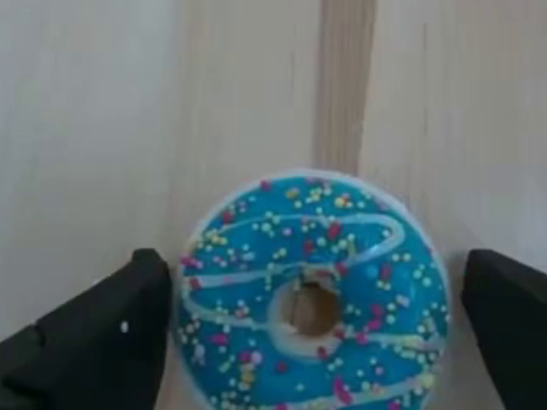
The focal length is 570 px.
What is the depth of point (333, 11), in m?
0.123
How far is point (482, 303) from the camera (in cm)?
9.9
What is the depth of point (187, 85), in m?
0.122
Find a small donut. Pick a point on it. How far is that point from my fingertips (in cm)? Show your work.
Where the fingertips would meet: at (323, 271), depth ~ 10.9 cm
Small donut: at (310, 322), depth ~ 10.0 cm
Forward = object depth - fingertip depth = 10.0 - 10.9 = -0.9 cm
Right of the fingertips ~ -0.3 cm
Down from the fingertips ~ 0.7 cm
Straight-line distance = sqrt(forward**2 + right**2 + down**2) = sqrt((-0.9)**2 + (-0.3)**2 + 0.7**2) = 1.2 cm
